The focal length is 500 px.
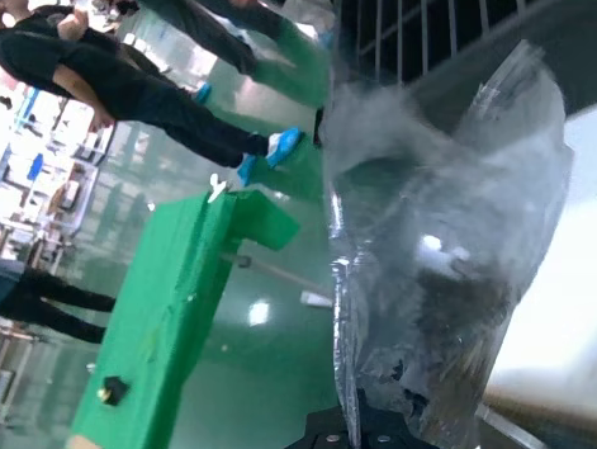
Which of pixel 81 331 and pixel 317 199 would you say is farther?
pixel 81 331

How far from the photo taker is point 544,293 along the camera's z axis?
19.20 inches

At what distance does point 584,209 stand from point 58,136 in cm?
729.8

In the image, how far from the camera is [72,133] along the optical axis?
686.9 cm

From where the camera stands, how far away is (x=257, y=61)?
3413 millimetres

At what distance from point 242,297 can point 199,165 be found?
1661 millimetres

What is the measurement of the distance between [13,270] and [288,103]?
2.009 m

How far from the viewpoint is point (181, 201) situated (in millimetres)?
1433

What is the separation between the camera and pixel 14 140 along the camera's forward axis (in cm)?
651.7

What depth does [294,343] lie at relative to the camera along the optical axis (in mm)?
1918

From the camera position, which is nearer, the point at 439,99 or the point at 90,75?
the point at 439,99

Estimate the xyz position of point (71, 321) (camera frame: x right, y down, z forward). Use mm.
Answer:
(-1470, 628, 3270)

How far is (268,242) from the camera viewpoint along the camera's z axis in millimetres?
1327

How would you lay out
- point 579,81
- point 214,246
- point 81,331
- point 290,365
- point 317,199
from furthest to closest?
point 81,331
point 317,199
point 290,365
point 214,246
point 579,81

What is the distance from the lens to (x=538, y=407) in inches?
17.96

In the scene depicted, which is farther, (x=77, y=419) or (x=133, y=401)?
(x=77, y=419)

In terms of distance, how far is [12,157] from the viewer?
6495 mm

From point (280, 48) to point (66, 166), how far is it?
474.5 centimetres

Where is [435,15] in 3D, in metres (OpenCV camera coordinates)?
(0.164, -0.249, 0.583)

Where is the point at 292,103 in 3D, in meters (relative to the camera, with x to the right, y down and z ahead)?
(-0.033, -0.678, 2.783)

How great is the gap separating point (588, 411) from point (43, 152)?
24.036 ft

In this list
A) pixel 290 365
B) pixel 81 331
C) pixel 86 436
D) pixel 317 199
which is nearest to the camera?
pixel 86 436

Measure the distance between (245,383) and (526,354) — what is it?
173.8 centimetres
